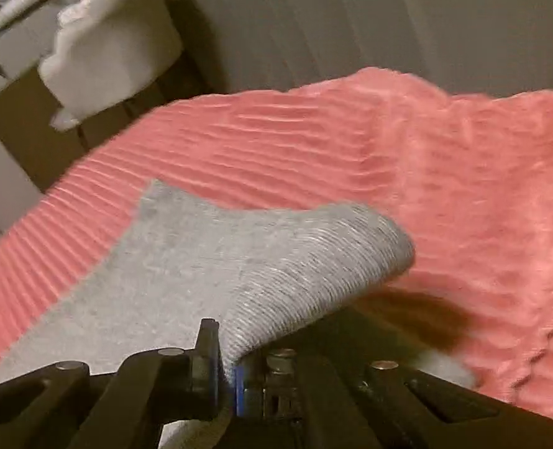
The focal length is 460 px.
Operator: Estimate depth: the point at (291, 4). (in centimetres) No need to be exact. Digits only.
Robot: 121
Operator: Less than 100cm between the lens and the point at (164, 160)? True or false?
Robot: true
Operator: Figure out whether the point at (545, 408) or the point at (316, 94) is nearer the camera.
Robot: point at (545, 408)
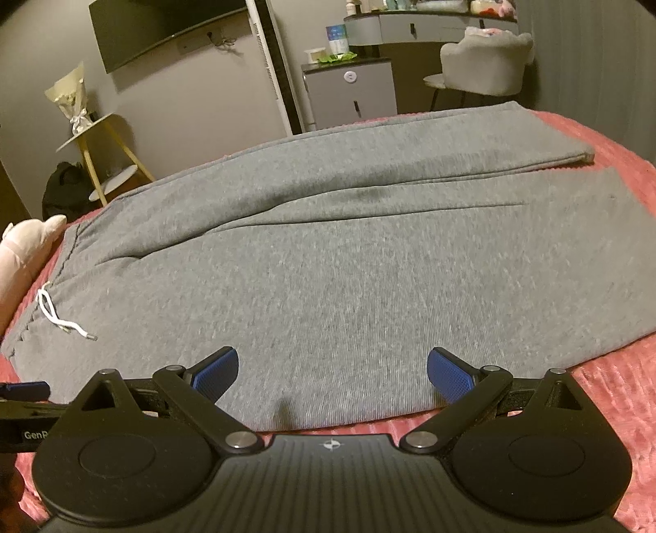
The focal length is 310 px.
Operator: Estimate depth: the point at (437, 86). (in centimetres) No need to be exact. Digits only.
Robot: 122
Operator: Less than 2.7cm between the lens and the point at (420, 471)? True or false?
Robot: false
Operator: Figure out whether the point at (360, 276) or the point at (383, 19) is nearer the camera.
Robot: point at (360, 276)
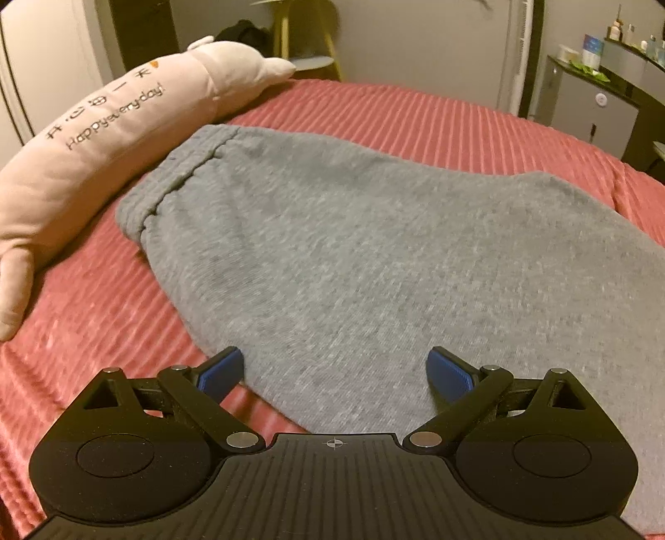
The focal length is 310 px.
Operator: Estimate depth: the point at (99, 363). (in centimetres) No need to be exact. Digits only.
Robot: 19
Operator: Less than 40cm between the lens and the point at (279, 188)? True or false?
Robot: true
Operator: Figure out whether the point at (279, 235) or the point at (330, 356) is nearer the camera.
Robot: point at (330, 356)
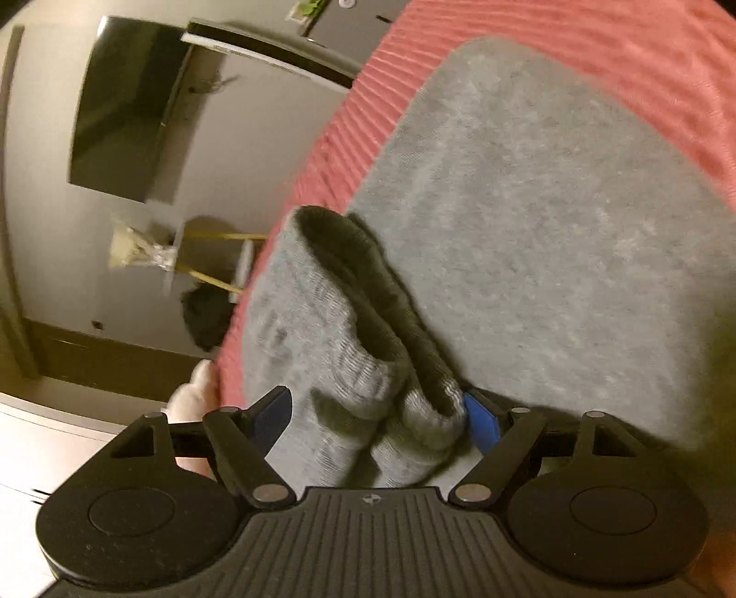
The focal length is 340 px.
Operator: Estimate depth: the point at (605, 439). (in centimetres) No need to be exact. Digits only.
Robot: 8
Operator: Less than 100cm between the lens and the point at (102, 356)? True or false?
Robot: false
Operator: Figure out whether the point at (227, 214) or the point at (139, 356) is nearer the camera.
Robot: point at (227, 214)
